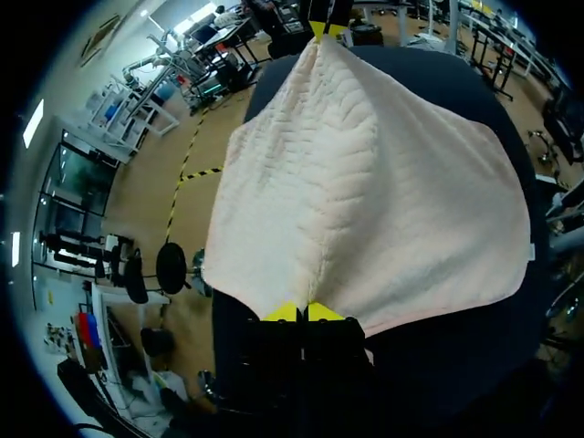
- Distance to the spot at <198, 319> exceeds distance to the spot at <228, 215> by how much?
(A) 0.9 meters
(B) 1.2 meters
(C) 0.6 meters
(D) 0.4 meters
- A
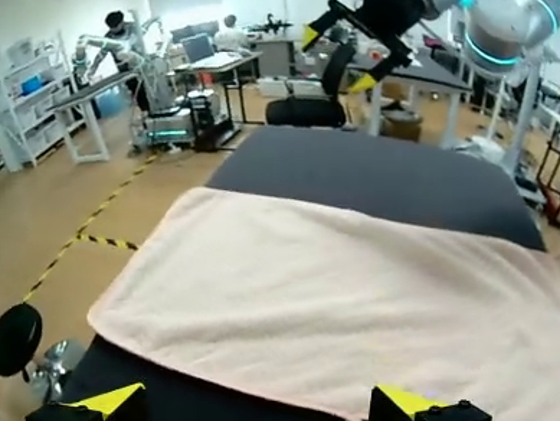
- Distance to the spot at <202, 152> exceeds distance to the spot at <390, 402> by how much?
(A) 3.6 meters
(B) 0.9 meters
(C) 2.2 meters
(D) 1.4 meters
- C
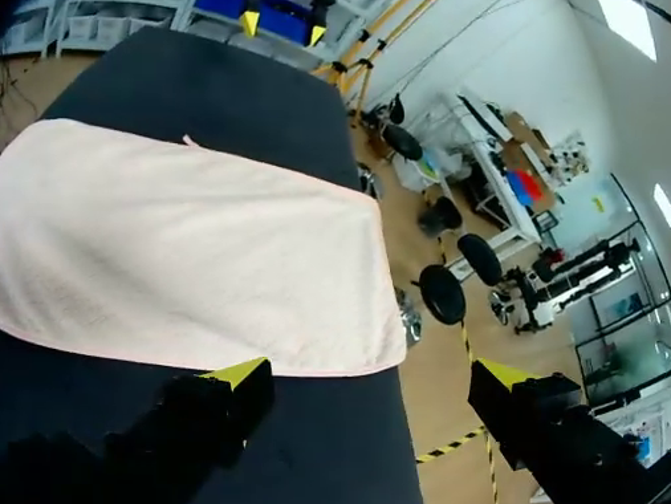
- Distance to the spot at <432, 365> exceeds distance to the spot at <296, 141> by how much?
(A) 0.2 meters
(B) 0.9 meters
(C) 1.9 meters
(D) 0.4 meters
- B
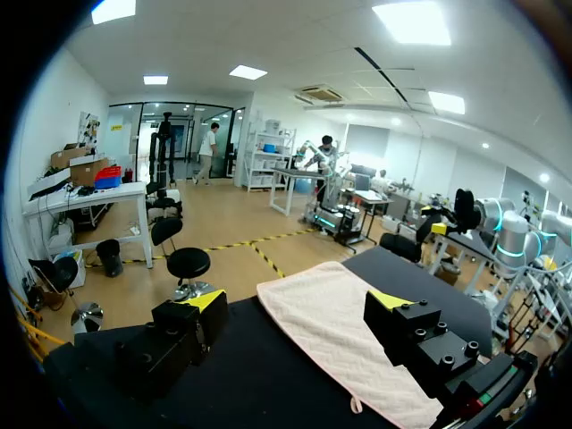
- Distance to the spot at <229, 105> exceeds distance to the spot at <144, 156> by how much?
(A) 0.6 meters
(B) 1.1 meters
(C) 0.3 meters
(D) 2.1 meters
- A
